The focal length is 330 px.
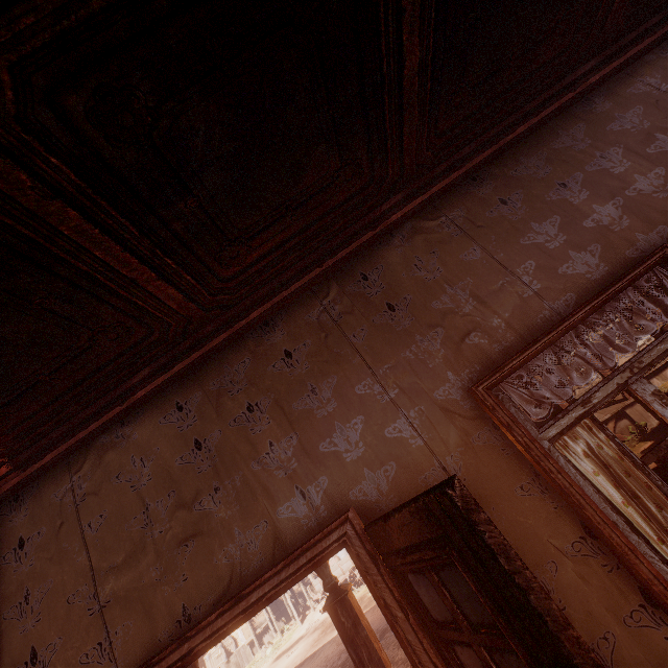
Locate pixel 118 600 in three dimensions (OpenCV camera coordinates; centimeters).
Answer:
(-133, 164, 205)

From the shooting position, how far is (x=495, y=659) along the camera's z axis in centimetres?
135

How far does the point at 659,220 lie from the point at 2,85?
11.5 feet

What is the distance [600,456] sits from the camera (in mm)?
1800

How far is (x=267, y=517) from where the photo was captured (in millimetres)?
2062

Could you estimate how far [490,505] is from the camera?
186 cm

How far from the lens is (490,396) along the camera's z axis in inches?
78.2

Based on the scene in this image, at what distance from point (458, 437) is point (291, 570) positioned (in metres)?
1.21

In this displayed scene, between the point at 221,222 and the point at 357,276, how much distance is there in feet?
3.48

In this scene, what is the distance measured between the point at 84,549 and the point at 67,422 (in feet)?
2.90

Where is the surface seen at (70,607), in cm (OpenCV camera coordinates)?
(-165, 172, 209)

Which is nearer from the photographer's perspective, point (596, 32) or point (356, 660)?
point (596, 32)

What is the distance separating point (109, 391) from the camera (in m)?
2.50

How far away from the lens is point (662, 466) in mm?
2598

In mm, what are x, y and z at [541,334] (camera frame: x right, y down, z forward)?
(1285, 3, 2072)

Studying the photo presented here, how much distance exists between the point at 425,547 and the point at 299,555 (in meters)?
0.81

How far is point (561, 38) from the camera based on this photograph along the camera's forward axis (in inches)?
94.0

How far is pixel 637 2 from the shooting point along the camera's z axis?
256 cm

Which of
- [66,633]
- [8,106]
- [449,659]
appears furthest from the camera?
[66,633]

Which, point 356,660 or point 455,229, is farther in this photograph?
point 356,660

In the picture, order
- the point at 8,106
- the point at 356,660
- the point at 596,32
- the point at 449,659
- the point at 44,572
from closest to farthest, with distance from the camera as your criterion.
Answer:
the point at 8,106 < the point at 449,659 < the point at 44,572 < the point at 596,32 < the point at 356,660

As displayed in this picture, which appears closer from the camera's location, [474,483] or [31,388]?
[474,483]

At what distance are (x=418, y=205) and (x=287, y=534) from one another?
247 cm
